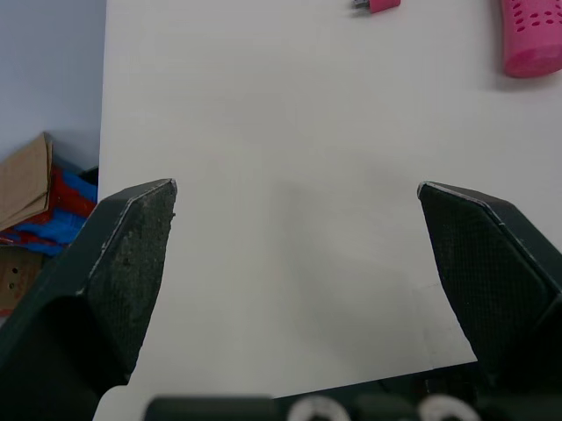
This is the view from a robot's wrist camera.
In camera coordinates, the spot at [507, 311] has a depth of 6.3 cm.
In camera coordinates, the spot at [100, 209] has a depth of 7.0 cm.
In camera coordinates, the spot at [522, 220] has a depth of 6.7 cm.
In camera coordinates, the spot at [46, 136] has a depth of 88.3 cm.
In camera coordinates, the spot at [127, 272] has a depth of 6.6 cm.
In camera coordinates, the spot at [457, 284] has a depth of 7.9 cm.
